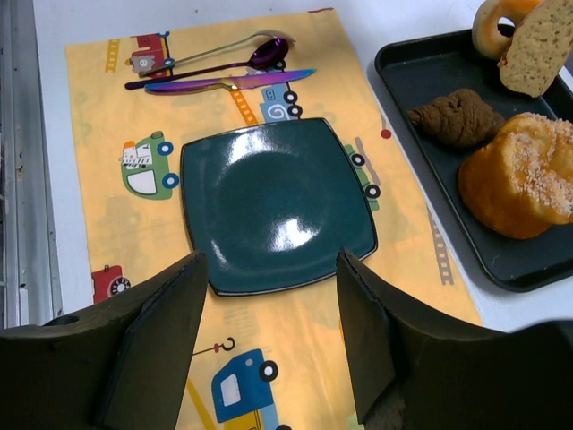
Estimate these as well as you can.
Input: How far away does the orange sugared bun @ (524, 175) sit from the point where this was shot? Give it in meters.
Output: 0.333 meters
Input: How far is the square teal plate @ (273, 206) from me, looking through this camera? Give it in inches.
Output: 14.2 inches
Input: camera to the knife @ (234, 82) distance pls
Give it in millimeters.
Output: 441 millimeters
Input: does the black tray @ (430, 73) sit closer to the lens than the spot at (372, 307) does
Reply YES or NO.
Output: NO
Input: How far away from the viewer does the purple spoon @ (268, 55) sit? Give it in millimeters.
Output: 445 millimeters
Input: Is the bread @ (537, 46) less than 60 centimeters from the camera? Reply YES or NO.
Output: YES
